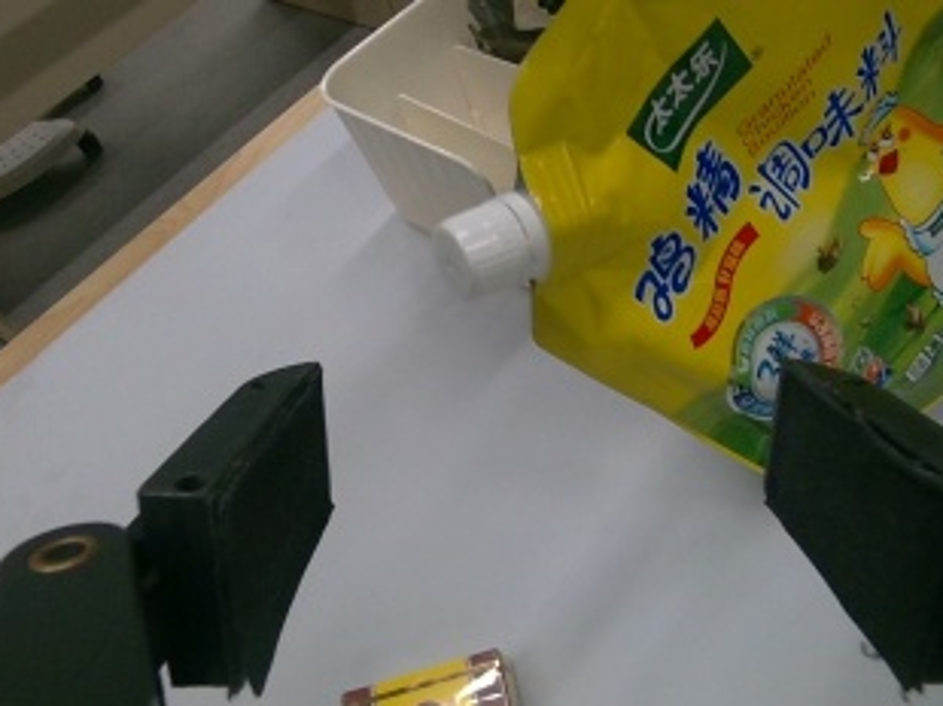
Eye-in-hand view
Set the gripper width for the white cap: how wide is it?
2.3 centimetres
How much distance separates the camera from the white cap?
14.3 centimetres
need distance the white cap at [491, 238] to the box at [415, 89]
25.6 centimetres
